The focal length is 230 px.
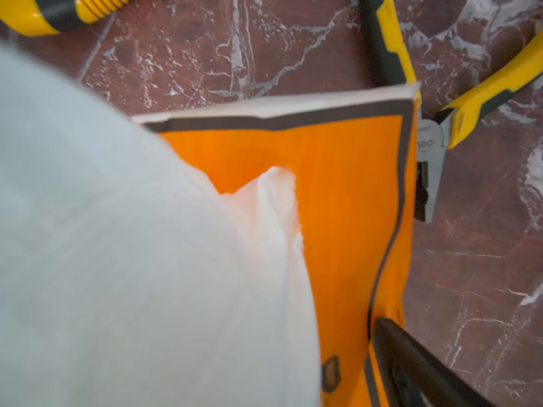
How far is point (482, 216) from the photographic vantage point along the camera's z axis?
153mm

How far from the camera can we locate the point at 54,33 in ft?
0.364

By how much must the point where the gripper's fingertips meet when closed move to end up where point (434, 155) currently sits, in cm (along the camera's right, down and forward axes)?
(9.1, -7.4, 3.1)

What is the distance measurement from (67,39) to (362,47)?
0.540 feet

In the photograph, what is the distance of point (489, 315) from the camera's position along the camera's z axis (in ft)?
0.556

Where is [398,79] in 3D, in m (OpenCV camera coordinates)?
(0.065, -0.059, 0.118)

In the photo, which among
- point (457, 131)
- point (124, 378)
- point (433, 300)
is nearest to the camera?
point (124, 378)

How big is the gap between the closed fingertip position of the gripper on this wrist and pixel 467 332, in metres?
0.167

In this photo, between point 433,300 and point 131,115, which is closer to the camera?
point 131,115

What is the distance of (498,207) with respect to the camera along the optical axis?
0.152 metres

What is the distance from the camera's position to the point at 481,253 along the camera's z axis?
0.522 ft

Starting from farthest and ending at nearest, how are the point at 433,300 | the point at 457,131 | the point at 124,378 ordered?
the point at 433,300, the point at 457,131, the point at 124,378

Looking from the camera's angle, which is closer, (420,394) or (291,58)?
(420,394)

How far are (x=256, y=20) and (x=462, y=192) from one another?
158 mm

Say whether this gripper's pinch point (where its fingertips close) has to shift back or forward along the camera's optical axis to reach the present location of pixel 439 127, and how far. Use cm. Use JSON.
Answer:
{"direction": "forward", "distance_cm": 2.8}

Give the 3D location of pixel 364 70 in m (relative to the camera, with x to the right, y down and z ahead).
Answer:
(0.053, -0.071, 0.131)

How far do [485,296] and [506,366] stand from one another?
6.2 centimetres

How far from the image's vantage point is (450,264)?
160 mm

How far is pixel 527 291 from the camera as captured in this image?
0.167 metres

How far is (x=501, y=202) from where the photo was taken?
0.498 ft

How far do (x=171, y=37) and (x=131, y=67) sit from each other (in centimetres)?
2.8

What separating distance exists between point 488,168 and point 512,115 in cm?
3.0

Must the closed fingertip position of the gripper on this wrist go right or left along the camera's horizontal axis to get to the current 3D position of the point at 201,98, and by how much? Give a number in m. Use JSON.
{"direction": "left", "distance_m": 0.038}

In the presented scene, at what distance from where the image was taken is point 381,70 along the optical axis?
4.74 inches

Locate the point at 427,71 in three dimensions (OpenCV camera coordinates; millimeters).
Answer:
(89, -70, 132)

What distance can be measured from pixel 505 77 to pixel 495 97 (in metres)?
0.010

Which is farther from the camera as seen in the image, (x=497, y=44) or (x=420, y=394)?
(x=497, y=44)
